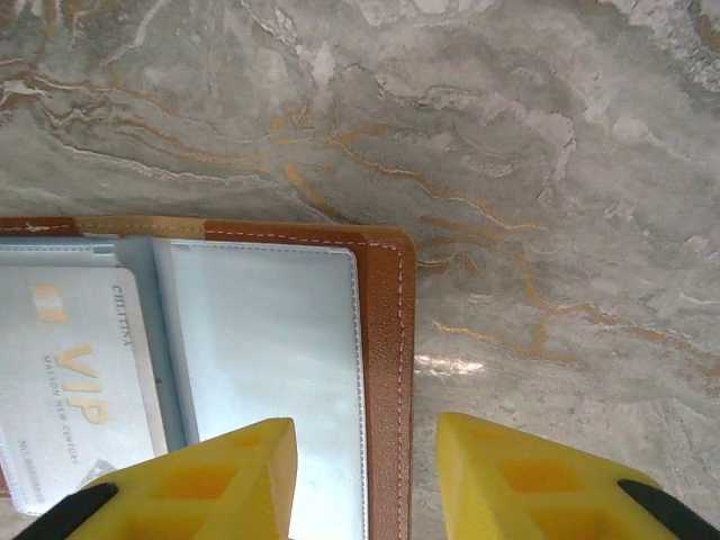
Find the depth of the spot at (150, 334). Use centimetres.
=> 12.2 cm.
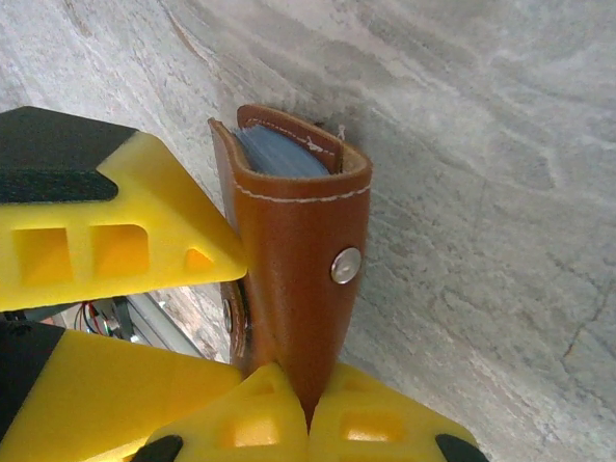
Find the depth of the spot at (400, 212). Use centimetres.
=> 9.7 cm.
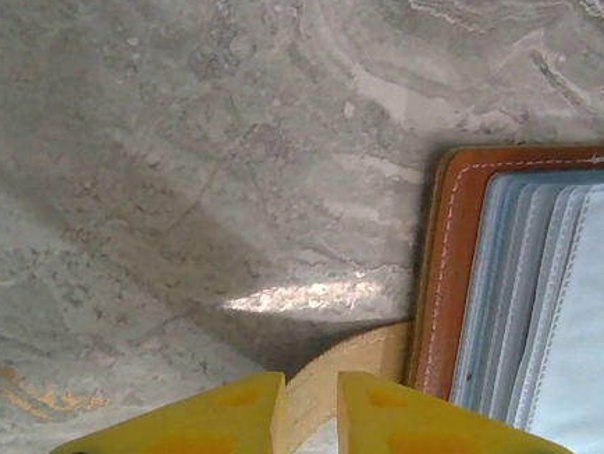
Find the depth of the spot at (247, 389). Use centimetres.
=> 8.3 cm.
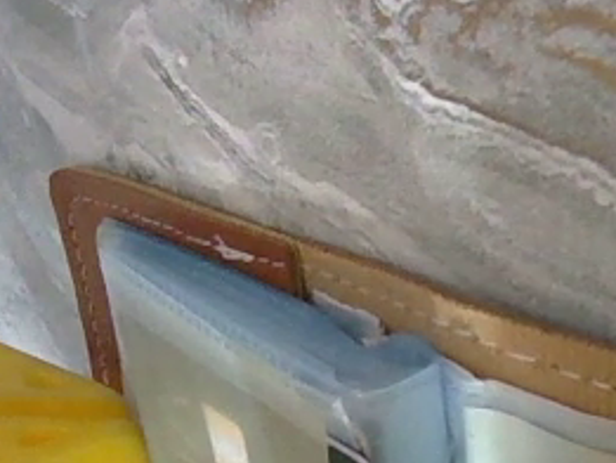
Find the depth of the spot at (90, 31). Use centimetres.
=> 13.0 cm.
